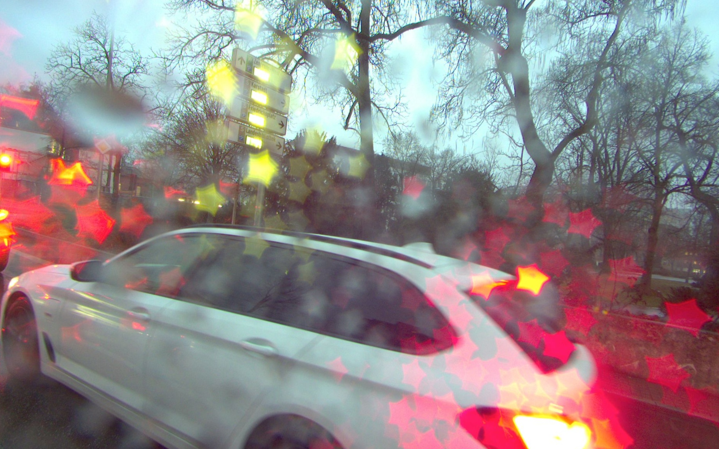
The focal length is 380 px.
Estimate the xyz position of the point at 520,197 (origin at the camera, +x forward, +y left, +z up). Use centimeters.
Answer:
(829, -347, 56)

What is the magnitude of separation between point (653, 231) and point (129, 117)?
2348cm

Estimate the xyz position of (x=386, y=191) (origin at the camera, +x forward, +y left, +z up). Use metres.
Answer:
(41.28, -2.92, 3.41)

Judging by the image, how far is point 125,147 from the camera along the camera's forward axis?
1430 centimetres

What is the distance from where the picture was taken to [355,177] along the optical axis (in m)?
41.7

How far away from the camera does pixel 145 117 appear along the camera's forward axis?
1447 centimetres

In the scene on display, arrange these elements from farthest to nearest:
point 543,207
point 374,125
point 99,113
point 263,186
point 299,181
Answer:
point 299,181, point 263,186, point 99,113, point 543,207, point 374,125

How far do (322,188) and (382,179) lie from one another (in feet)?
29.1

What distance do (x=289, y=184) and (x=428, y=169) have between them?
1883cm

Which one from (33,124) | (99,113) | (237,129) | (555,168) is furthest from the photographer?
(99,113)

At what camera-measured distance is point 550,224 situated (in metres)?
7.55

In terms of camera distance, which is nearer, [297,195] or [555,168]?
[555,168]

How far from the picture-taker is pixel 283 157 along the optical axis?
1055cm

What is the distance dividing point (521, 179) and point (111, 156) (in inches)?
557

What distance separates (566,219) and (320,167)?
28308 mm

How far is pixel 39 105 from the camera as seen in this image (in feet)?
41.5

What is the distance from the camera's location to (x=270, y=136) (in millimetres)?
10265

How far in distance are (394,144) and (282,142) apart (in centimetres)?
917

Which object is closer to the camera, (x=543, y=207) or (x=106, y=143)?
(x=543, y=207)

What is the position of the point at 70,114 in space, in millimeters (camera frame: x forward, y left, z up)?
(13272, 9981, 3667)

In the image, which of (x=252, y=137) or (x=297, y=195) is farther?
(x=297, y=195)

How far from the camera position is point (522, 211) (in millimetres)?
7775

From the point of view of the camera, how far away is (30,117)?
41.5ft
